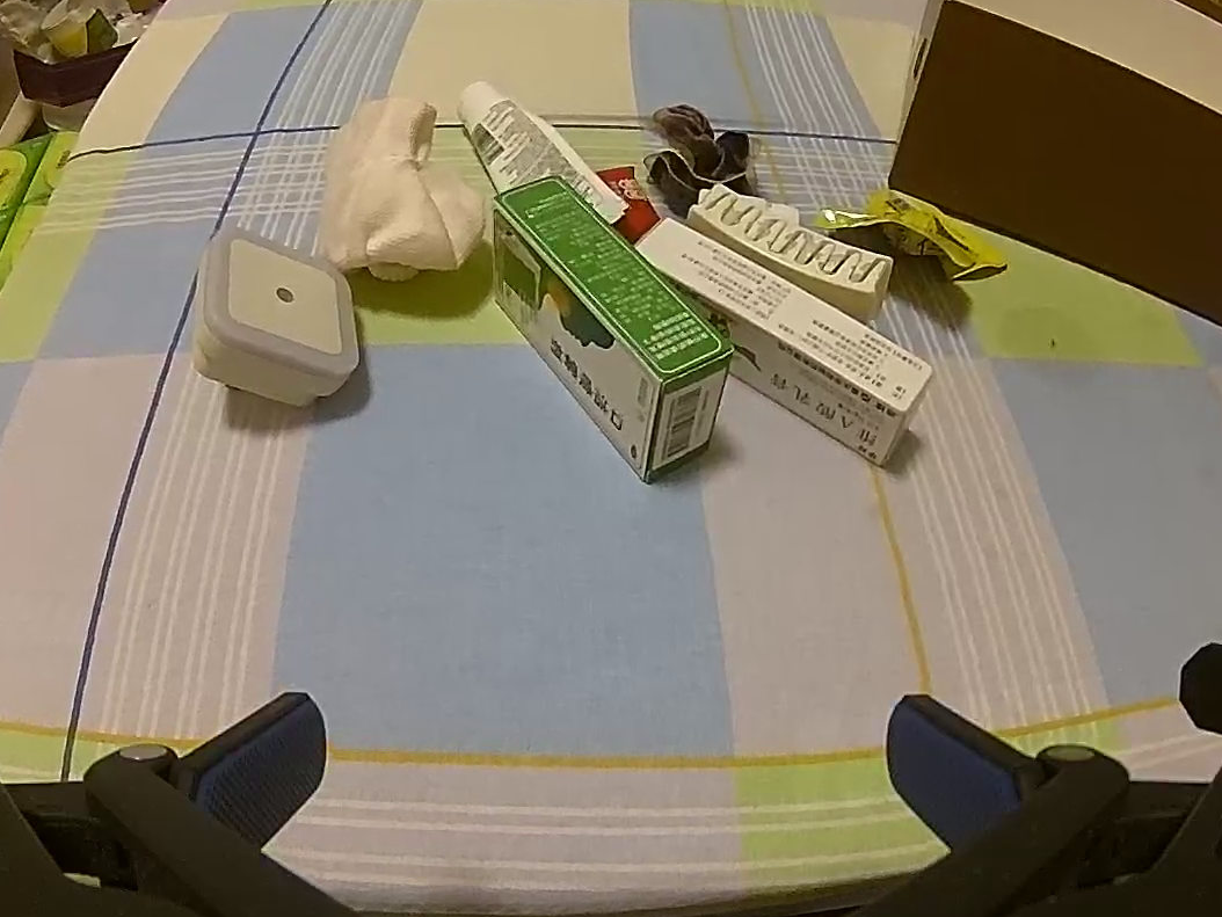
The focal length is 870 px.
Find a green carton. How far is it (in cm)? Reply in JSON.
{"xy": [615, 324], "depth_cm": 28.6}
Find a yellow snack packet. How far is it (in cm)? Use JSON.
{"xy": [931, 233], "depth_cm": 37.3}
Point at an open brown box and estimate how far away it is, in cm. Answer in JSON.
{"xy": [1164, 217], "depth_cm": 37.3}
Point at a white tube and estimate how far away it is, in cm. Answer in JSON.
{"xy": [514, 142], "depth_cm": 40.7}
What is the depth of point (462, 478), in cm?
31.4
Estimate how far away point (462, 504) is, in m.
0.308
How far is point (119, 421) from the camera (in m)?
0.318
